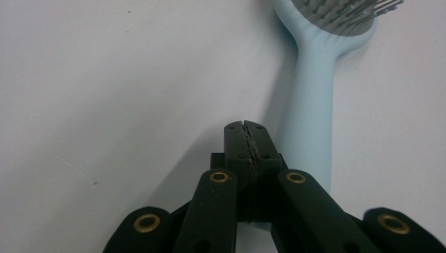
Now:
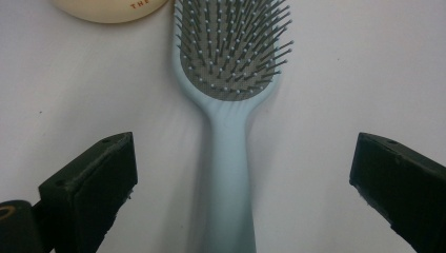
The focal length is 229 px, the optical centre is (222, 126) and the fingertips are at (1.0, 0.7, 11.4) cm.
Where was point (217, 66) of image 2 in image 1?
out of view
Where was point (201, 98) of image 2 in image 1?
[299, 21]
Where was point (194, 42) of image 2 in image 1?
out of view
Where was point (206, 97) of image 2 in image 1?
[305, 21]
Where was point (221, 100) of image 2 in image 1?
[319, 28]
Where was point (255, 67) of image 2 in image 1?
[363, 3]
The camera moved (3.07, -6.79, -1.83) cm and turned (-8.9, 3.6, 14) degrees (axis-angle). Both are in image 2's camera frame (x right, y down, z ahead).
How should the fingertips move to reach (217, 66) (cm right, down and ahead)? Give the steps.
Match in image 1: out of view, so can't triangulate
Depth by eye ≈ 14.0 cm
Right of the camera = (x − centre x) × depth / focal length = (217 − 222) × 14.0 / 229 = -0.3 cm
Down from the camera = (y − centre y) × depth / focal length = (66 − 126) × 14.0 / 229 = -3.7 cm
Offset = (right, down, depth) − fingertips = (-0.3, -3.7, 14.0) − (1.0, 0.7, 11.4) = (-1.3, -4.4, 2.6) cm
Between the fingers? no
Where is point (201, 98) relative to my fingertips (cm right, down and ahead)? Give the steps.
Match in image 1: (299, 21)
Lens distortion: small
With the camera's turn undone = (299, 21) rotated by (8.9, -3.6, -14) degrees = (256, -39)
Disparity in y = -39 − 98 = -137 px
Pixels from centre = -39 − 126 = -165 px
Depth = (focal length × move down − pixels from centre × move ahead) / disparity = (229 × (-6.79) − (-165) × (-1.83)) / (-137) = (-1554.91 − 301.95) / (-137) = -1856.86 / (-137) = 13.6 cm
Right of the camera = (x − centre x) × depth / focal length = (201 − 222) × 13.6 / 229 = -1.2 cm
Down from the camera = (y − centre y) × depth / focal length = (98 − 126) × 13.6 / 229 = -1.7 cm
Offset = (right, down, depth) − fingertips = (-1.2, -1.7, 13.6) − (1.0, 0.7, 11.4) = (-2.2, -2.4, 2.2) cm
Between the fingers? no
